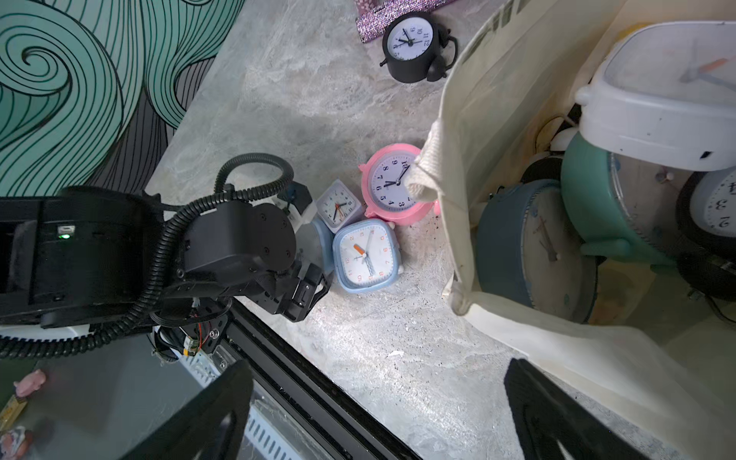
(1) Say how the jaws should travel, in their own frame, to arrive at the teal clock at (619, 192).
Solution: It's 17.3 cm to the right, 2.6 cm up and 11.4 cm forward.
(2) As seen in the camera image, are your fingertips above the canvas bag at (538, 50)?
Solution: No.
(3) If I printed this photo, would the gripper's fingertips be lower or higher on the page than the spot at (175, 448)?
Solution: In the photo, the gripper's fingertips appear higher than the spot at (175, 448).
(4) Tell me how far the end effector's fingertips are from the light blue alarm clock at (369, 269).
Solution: I estimate 26.6 cm.
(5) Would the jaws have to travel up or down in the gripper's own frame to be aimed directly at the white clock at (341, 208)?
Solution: In gripper coordinates, pointing straight at the white clock at (341, 208) requires the gripper to move down.
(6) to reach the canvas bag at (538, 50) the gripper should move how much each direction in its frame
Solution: Move the gripper 11.6 cm to the right, 11.1 cm up and 15.9 cm forward.
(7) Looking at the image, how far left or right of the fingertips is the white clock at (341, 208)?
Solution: That's 5.4 cm to the left.
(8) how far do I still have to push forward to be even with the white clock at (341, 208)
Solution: Roughly 30.9 cm ahead of the tips.
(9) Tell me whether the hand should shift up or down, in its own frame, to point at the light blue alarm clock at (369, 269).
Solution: To aim directly at the light blue alarm clock at (369, 269), the end effector must shift, in its own frame, down.
